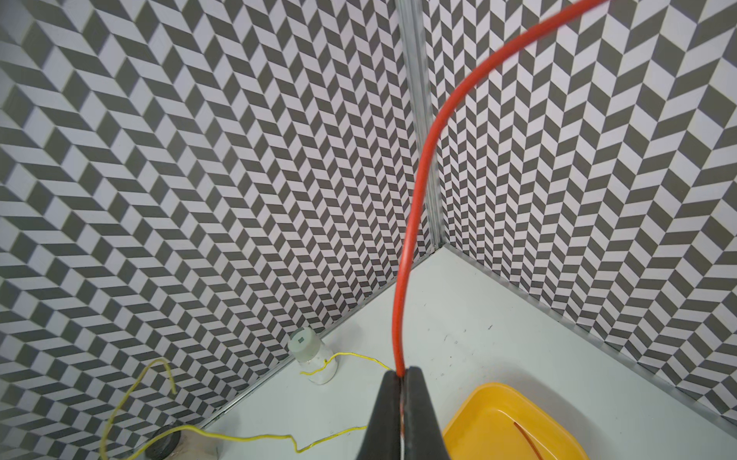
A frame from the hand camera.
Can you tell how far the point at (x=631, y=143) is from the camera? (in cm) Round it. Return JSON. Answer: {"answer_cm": 28}
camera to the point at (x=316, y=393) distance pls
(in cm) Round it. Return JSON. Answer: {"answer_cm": 53}
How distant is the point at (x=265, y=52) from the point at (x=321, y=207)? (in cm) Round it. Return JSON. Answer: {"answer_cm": 25}
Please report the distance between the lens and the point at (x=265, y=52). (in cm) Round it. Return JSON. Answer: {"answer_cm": 40}
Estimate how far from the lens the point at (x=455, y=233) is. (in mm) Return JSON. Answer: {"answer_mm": 682}
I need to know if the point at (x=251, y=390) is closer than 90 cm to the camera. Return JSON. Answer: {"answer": true}
